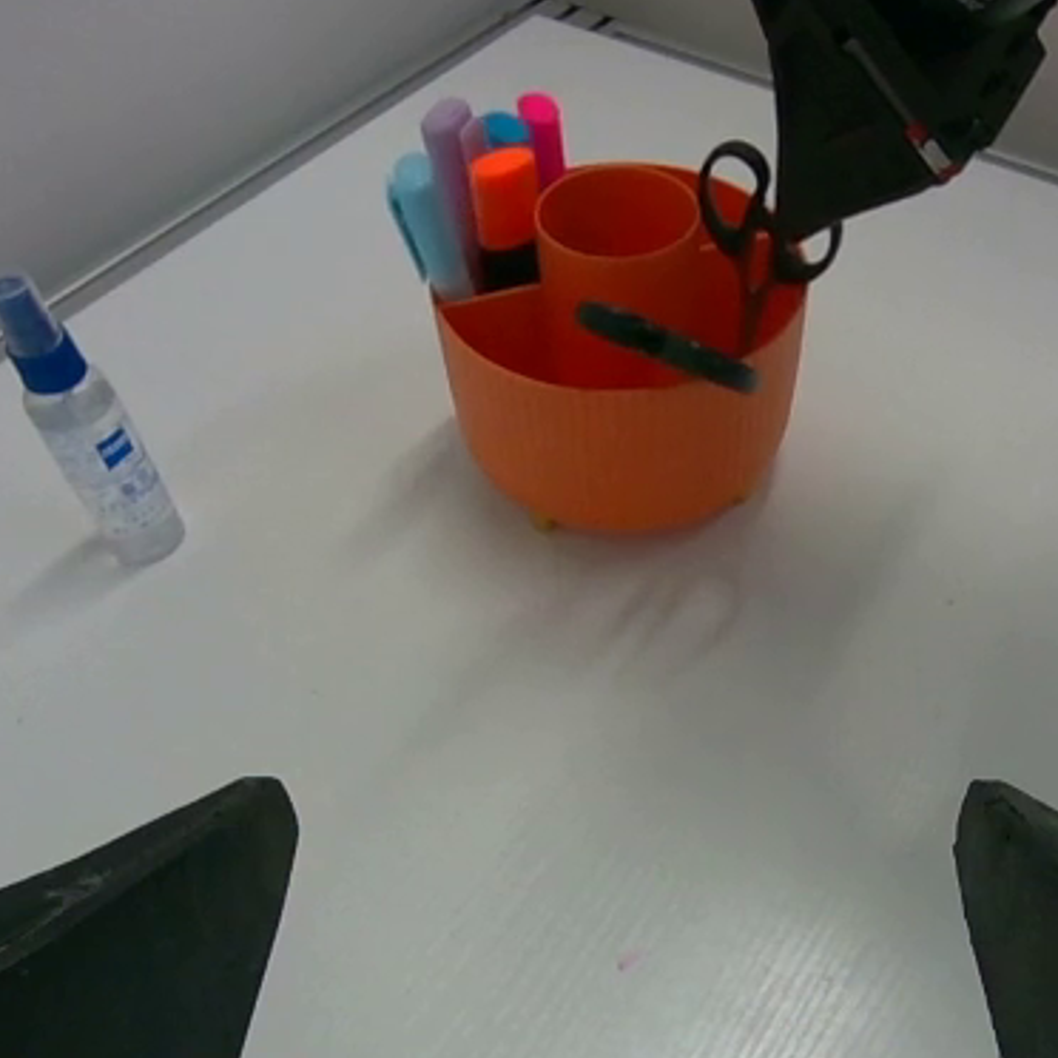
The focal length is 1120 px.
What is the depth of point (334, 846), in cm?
39.3
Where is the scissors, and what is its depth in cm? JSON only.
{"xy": [740, 237], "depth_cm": 40.1}
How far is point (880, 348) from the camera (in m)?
0.55
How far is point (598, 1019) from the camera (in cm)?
35.8
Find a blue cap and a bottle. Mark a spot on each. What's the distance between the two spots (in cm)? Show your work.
Blue cap: pixel (44, 354), depth: about 39.0 cm
Bottle: pixel (69, 402), depth: about 40.4 cm
Gap across the image: about 1.4 cm
Depth gap = 40.4 - 39.0 = 1.4 cm
Distance = sqrt(gap across the image^2 + depth gap^2) = sqrt(1.4^2 + 1.4^2) = 2.0 cm
